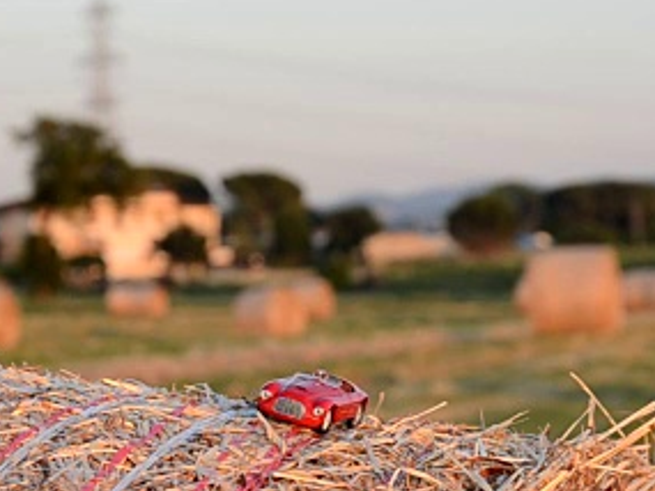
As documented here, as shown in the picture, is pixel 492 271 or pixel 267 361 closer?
pixel 267 361

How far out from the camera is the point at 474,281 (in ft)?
237

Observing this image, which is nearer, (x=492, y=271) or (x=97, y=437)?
(x=97, y=437)

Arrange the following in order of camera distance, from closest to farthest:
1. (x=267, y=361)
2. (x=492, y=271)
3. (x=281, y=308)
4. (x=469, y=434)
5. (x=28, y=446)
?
(x=28, y=446), (x=469, y=434), (x=267, y=361), (x=281, y=308), (x=492, y=271)

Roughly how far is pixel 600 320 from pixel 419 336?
4.02 meters

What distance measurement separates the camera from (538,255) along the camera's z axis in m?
35.6

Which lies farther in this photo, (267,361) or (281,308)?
(281,308)

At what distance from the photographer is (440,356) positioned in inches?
1135

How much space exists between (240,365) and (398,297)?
1397 inches

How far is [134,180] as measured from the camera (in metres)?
76.6

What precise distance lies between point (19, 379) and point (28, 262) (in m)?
57.0

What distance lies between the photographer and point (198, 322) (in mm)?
41990

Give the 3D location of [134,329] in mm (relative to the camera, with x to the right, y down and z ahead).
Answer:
(-4597, 1999, 37811)

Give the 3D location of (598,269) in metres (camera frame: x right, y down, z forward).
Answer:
(5.93, 0.53, 34.68)

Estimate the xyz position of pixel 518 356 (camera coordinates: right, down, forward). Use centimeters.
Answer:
(342, 200, 2841)

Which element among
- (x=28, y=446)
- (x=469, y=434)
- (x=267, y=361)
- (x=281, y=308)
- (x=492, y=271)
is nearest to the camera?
(x=28, y=446)

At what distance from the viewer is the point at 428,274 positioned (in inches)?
3089

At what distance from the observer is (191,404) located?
3.93 m

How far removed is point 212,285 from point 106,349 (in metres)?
42.9

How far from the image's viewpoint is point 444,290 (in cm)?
6957

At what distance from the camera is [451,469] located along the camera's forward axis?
3.81 m

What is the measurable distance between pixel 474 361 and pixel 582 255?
807 centimetres

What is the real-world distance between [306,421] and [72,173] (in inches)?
2798
